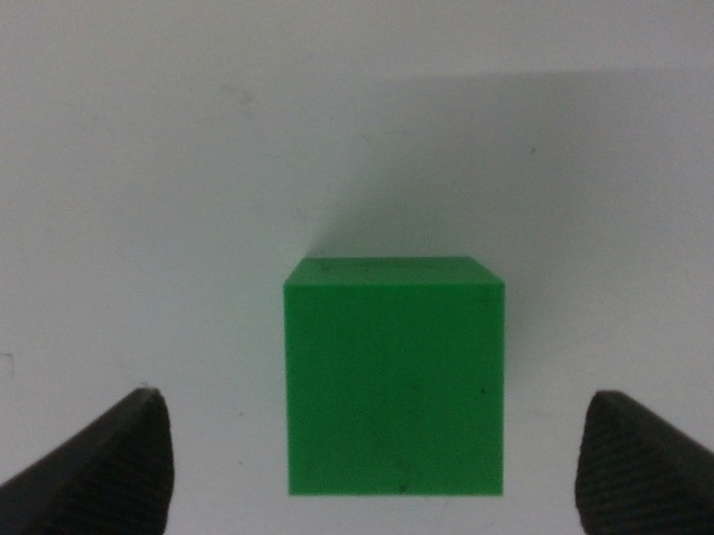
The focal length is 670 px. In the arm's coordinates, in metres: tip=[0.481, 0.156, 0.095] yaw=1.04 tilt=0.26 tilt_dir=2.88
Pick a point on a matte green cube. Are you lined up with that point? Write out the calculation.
Matte green cube: at (393, 318)
Going straight down, the gripper lands at: (376, 391)
Gap right in the picture ≈ 0.004 m
Gap up in the picture ≈ 0.017 m
Picture right, in the arm's axes = (cos(yaw), sin(yaw)) = (cos(1.04), sin(1.04)) = (0.506, 0.862)
Picture up, in the arm's axes = (-sin(yaw), cos(yaw)) = (-0.862, 0.506)
Move = gap right · picture right + gap up · picture up = 0.004 · (0.506, 0.862) + 0.017 · (-0.862, 0.506) = (-0.013, 0.012) m
Goal = tip + move = (0.481, 0.156) + (-0.013, 0.012) = (0.468, 0.168) m
Distance to move = √((-0.013)² + 0.012²) = 0.018 m
Lined up (within 0.02 m)? 0.018 < 0.02, so yes
